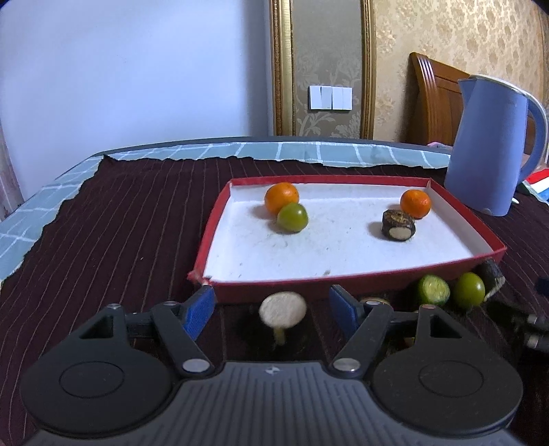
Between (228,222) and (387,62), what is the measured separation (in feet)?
3.38

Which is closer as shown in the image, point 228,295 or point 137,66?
point 228,295

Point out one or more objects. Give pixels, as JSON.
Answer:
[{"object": "red tray", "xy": [343, 283]}]

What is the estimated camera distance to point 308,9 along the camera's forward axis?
655 mm

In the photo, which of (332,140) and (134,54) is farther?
(134,54)

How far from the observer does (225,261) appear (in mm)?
251

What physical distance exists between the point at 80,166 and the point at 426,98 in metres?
1.32

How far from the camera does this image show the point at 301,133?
90.5cm

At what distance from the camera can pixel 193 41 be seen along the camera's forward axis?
2.374 feet

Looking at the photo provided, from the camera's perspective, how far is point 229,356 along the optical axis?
0.555 ft

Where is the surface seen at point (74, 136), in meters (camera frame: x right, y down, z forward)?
(-0.823, -0.381, 0.785)

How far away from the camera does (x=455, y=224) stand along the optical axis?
0.29 metres

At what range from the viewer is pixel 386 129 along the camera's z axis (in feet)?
3.31

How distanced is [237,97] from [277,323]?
911 millimetres

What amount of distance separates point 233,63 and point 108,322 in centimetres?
96.5

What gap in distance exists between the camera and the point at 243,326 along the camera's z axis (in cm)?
19.1

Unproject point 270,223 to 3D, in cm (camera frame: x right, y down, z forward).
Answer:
(-0.2, -0.5, 31.1)
